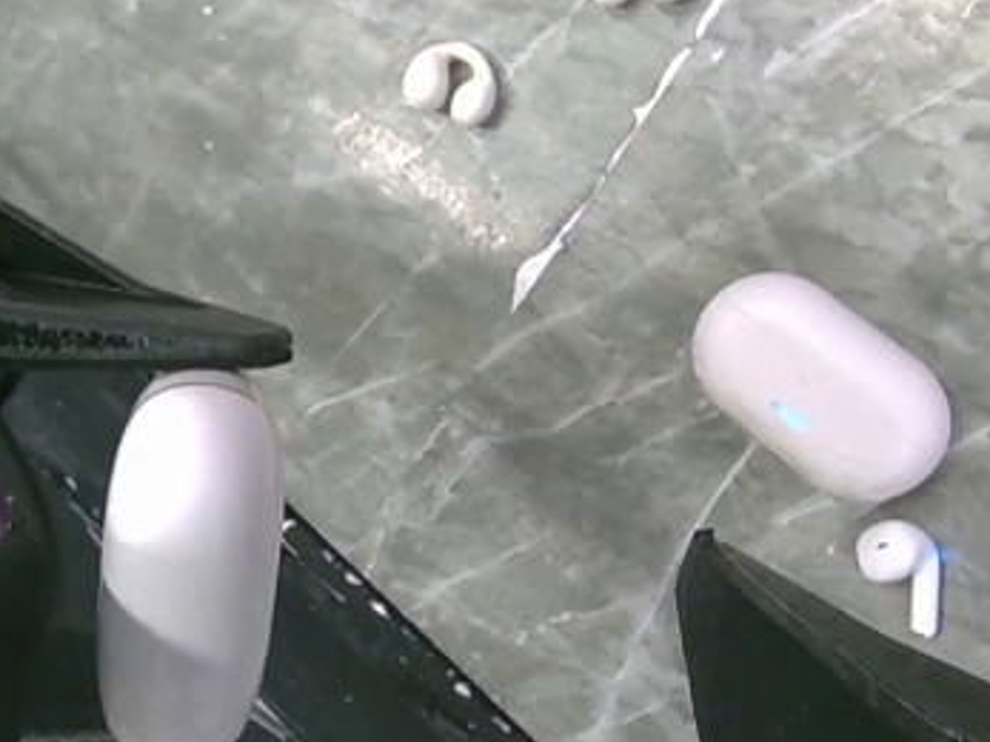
If this photo were rotated 180 degrees, would the earbud seen at (894, 549) end up right of centre?

No

Relative to the white charging case seen at (811, 378), is the camera's pointing error a leftward one?

Yes

